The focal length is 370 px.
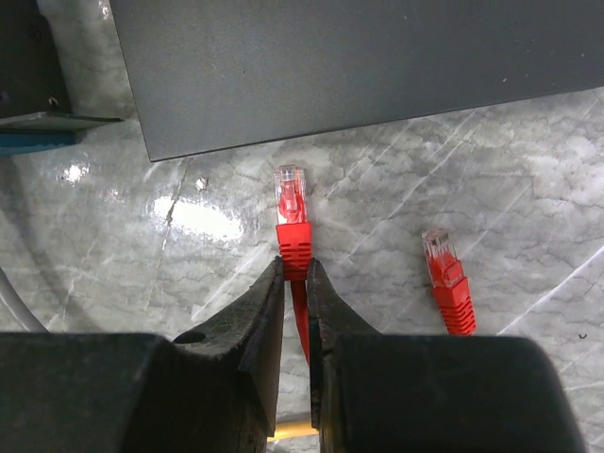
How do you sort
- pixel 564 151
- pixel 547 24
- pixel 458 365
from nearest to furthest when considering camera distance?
pixel 458 365
pixel 547 24
pixel 564 151

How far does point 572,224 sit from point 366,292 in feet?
0.289

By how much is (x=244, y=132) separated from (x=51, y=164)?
89 millimetres

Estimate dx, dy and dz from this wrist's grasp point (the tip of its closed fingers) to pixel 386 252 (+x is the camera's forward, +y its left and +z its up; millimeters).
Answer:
(5, -37, 7)

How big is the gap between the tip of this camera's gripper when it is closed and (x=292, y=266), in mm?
6

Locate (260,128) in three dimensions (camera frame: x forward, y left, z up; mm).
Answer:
(120, 16, 31)

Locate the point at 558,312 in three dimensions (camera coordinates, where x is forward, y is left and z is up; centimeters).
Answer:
(15.8, -10.7, -3.8)

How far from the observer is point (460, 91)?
115 mm

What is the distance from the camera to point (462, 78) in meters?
0.115

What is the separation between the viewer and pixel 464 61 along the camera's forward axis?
11.4 cm

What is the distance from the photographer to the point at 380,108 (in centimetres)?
11.7

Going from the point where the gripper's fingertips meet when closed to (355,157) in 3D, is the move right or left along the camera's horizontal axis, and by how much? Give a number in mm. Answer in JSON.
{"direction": "right", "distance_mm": 23}

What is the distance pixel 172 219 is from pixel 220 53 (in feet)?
0.230

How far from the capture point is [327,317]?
3.45 inches

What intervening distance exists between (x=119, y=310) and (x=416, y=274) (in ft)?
0.429

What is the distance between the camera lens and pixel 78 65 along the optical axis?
140 millimetres

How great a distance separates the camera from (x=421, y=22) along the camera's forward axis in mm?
111

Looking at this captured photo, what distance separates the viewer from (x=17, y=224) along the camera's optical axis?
15.5 centimetres

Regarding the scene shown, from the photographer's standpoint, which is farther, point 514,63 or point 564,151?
point 564,151

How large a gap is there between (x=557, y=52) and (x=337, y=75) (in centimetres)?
6.7

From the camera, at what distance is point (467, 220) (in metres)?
0.150

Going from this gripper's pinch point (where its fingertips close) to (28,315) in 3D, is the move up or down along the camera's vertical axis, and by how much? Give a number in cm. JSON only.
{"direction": "down", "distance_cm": 2.2}

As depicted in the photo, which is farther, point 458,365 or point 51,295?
point 51,295

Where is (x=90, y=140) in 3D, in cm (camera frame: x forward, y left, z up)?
(14.7, 8.7, 3.4)

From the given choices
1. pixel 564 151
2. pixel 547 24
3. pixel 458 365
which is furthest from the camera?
pixel 564 151

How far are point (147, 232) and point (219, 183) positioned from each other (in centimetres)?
3.8

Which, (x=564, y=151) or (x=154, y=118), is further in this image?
(x=564, y=151)
